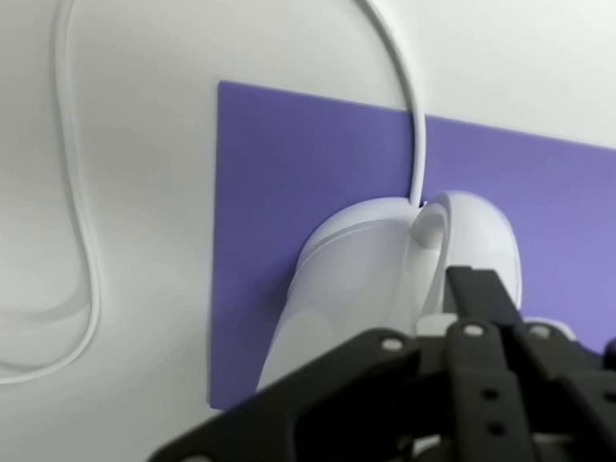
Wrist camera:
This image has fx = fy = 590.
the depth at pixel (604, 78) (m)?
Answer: roughly 0.299 meters
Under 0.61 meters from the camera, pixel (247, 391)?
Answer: yes
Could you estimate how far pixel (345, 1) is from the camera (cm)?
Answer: roughly 30.9 centimeters
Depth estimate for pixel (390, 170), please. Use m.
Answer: roughly 0.345 meters
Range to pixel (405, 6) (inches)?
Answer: roughly 12.0 inches
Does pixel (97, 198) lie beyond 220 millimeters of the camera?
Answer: yes
